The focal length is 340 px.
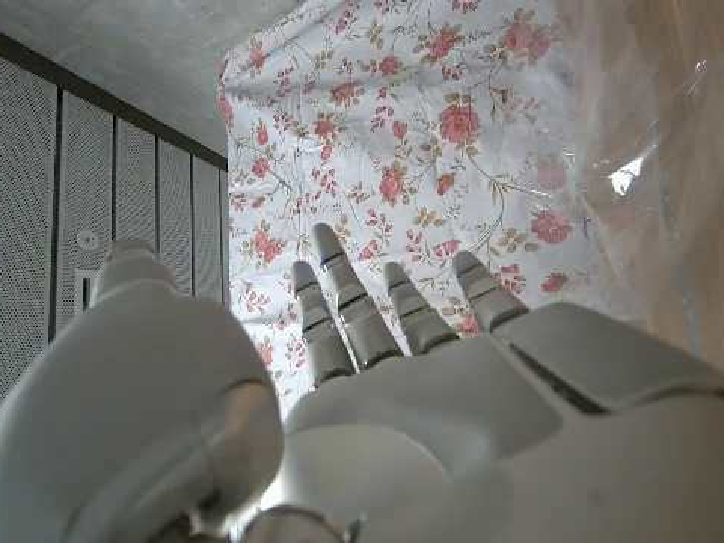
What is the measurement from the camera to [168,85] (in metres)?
1.362

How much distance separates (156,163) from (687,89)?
1.779m

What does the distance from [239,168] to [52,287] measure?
784mm

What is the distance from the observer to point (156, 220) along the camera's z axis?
1496 mm

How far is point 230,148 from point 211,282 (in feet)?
3.083

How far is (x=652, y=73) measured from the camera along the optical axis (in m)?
0.364

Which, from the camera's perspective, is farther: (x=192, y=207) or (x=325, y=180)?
(x=192, y=207)

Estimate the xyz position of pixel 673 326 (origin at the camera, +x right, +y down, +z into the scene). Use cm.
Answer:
(33.2, 5.5, 38.8)

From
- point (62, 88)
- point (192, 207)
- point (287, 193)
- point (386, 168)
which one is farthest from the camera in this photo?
point (192, 207)

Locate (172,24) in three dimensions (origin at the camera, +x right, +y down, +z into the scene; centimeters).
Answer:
(-64.4, -76.6, 110.9)

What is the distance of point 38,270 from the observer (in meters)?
1.056

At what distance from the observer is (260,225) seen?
3.044ft

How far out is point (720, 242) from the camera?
29.8 cm

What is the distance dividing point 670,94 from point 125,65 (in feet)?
5.234

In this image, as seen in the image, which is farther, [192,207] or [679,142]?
[192,207]

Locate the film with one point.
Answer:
[661, 151]

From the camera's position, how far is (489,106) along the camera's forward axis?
2.421 ft

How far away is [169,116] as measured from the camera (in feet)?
5.061
